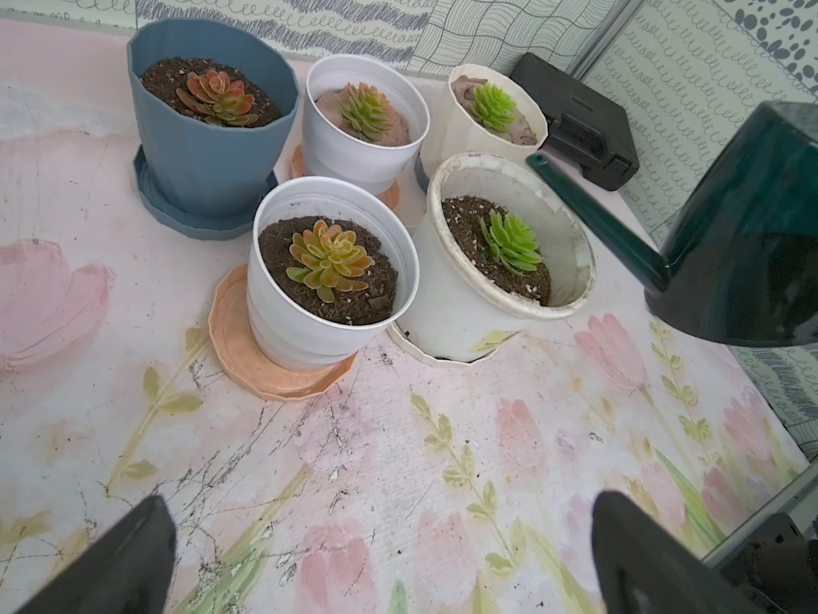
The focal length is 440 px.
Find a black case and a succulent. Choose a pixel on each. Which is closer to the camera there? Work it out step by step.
Black case: at (588, 122), depth ≈ 74.7 cm
Succulent: at (328, 252), depth ≈ 32.3 cm
Comparison: 32.3 < 74.7
Closer to the camera: succulent
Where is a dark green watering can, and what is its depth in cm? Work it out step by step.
Location: (808, 217)
Opposite edges: (769, 102), (776, 345)
Span in pixels = √((776 - 769)² + (345 - 102)²) = 243 px
True span ≈ 16.1 cm
Depth = focal length · true span / span in pixels = 440 · 16.1 / 243 = 29.2 cm
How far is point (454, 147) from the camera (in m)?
0.511
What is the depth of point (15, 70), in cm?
44.0
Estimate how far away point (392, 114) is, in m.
0.466
